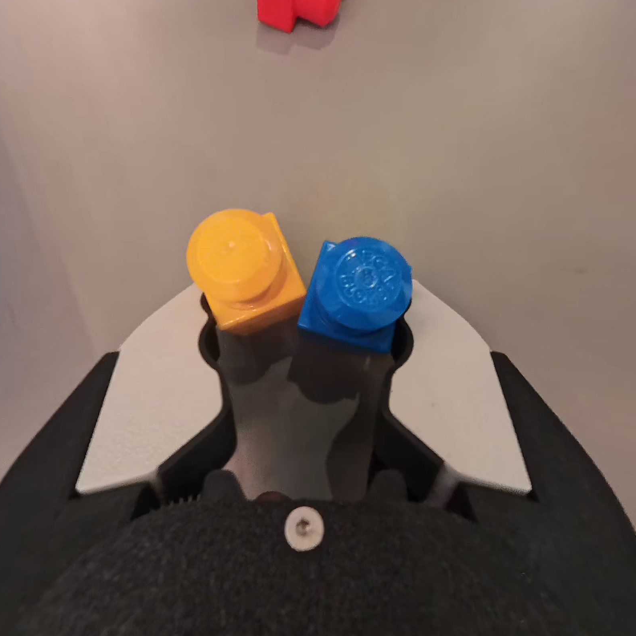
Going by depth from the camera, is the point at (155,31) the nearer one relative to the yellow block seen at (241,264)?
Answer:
No
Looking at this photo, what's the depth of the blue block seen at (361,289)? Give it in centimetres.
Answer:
9 cm
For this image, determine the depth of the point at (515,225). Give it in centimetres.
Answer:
16 cm
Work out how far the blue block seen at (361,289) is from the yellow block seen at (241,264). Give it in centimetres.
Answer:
3 cm
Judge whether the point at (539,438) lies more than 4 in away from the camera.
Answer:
No
